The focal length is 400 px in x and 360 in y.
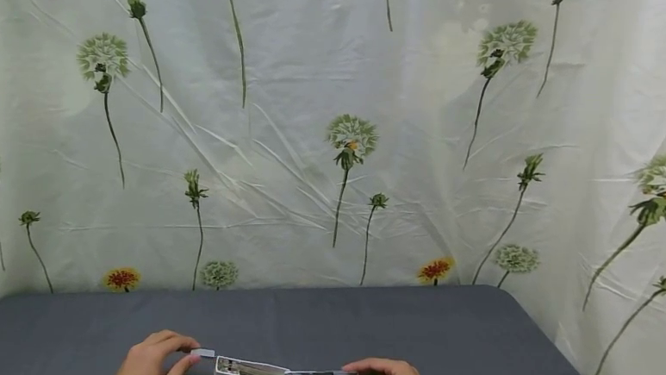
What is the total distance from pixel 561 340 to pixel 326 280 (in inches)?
15.63

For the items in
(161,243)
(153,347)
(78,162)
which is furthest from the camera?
(161,243)

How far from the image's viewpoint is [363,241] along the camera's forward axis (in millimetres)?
786

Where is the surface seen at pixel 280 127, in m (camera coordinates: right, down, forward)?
(-0.086, -0.109, 0.651)

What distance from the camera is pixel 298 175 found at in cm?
69.9

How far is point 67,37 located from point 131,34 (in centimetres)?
9.0

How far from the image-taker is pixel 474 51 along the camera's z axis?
66.7 cm

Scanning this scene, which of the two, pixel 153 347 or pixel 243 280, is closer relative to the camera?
pixel 153 347

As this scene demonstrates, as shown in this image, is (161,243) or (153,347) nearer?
(153,347)

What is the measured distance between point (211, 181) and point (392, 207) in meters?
0.329

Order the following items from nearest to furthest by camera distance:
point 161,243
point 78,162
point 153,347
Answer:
point 153,347 → point 78,162 → point 161,243

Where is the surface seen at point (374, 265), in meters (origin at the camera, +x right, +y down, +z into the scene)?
(0.078, 0.168, 0.817)

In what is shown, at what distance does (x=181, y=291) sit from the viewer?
2.523 ft

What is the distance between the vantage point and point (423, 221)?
2.558ft

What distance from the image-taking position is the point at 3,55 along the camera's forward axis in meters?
0.500

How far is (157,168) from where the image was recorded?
0.643m

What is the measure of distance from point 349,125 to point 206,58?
254mm

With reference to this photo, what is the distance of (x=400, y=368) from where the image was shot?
1.942 ft

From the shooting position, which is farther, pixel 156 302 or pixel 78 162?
pixel 156 302

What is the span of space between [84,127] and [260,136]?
0.931 feet

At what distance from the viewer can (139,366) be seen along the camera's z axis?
46.5cm

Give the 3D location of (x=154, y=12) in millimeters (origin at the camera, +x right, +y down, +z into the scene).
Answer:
(-249, -274, 530)

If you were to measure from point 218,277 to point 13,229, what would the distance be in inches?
15.16
